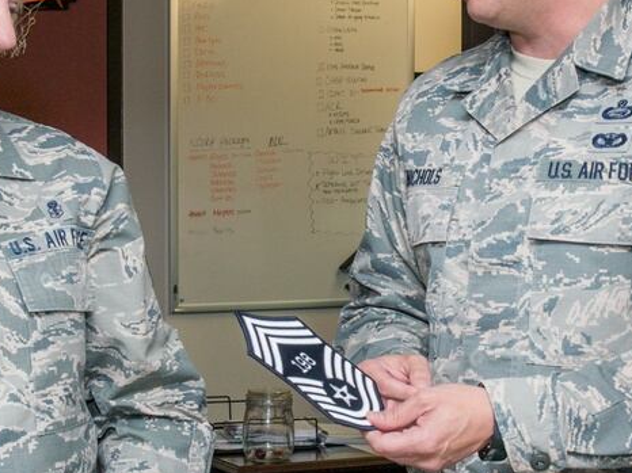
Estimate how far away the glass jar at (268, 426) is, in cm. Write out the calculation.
Opposite edges: (267, 390), (267, 462)
Actual size ≈ 18.3 cm
Size in pixels = 462 − 390 = 72 px
Focal length ≈ 1500 px
Depth = focal length × actual size / size in pixels = 1500 × 18.3 / 72 = 381.2 cm
